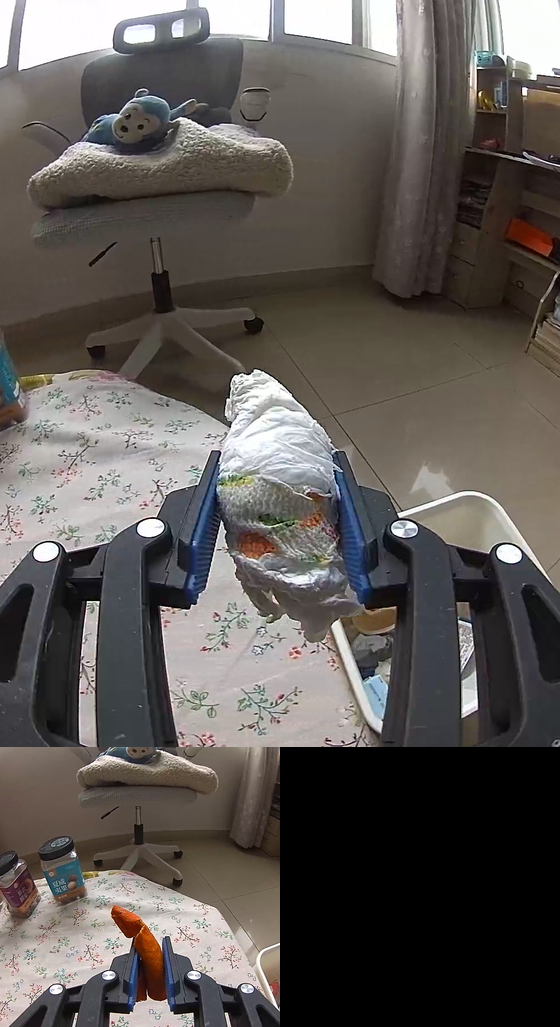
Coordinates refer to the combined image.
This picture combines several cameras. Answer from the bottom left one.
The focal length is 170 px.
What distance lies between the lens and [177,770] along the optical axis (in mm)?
511

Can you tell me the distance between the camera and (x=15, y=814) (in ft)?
3.089

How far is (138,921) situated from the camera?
0.106 metres

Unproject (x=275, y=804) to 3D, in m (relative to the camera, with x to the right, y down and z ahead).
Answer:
(1.161, -0.762, 1.039)

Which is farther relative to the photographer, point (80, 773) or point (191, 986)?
point (80, 773)

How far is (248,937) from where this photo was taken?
621 millimetres

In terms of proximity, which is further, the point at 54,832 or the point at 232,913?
the point at 54,832

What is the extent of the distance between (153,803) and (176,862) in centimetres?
56.9

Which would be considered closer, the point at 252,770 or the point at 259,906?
the point at 259,906

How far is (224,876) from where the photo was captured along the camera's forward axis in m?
0.981

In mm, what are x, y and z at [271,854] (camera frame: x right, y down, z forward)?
(1195, -327, 1231)

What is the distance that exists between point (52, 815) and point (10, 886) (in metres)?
0.950

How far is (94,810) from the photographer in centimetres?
113.5

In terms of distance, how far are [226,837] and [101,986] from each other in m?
1.695

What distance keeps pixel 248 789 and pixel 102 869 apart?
1.260 metres

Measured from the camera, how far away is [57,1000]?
2.17 inches

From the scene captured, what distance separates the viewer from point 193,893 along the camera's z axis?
859 mm
